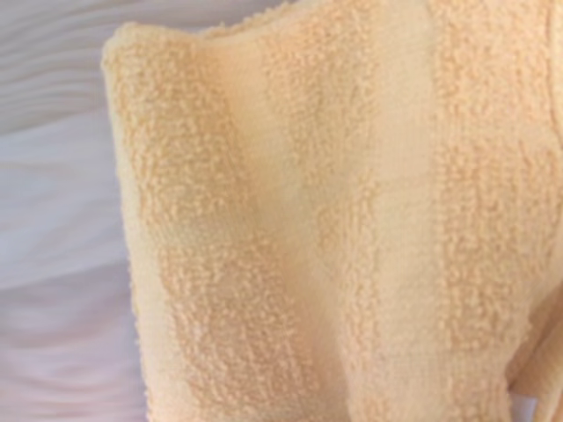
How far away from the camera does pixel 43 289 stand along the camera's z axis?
178 millimetres

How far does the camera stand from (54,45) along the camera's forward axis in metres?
0.183

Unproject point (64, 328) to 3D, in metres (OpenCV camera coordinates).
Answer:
(-0.074, 0.038, 0.176)

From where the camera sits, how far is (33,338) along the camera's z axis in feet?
0.583

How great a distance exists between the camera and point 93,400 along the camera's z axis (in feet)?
0.574

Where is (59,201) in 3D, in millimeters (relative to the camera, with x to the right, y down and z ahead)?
(-77, -4, 177)

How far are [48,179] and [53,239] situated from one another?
20 mm

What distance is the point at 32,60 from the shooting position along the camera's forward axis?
0.184 metres

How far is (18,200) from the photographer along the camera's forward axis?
0.180 metres

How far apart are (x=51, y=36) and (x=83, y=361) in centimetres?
11.1

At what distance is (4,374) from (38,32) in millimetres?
118

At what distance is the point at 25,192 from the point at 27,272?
27 mm

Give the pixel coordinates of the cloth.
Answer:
(353, 229)

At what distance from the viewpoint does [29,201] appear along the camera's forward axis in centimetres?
17.9

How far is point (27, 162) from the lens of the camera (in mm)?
179
